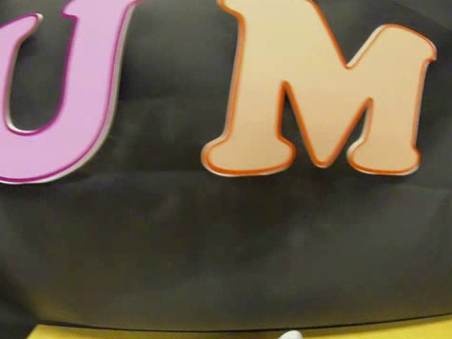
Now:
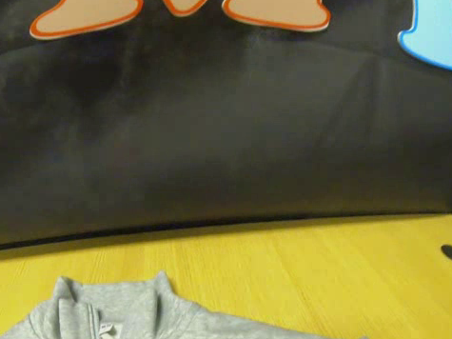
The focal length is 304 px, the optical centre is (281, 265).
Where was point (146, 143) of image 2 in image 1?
[284, 267]
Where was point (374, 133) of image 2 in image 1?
[444, 256]
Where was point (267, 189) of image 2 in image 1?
[366, 301]
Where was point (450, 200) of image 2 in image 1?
out of view
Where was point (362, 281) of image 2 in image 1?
out of view
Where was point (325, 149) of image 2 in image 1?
[409, 271]
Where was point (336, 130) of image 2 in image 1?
[418, 257]
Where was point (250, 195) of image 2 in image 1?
[353, 306]
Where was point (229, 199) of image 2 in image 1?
[338, 309]
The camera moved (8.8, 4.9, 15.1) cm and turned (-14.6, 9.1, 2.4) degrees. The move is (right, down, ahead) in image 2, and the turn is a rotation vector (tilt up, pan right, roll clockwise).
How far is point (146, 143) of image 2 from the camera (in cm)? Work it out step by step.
Match in image 1: (284, 267)
Lens distortion: too large to triangulate
Estimated depth ≈ 31.0 cm
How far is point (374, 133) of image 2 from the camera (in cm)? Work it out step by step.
Match in image 1: (444, 256)
Lens distortion: too large to triangulate
Estimated depth ≈ 38.9 cm
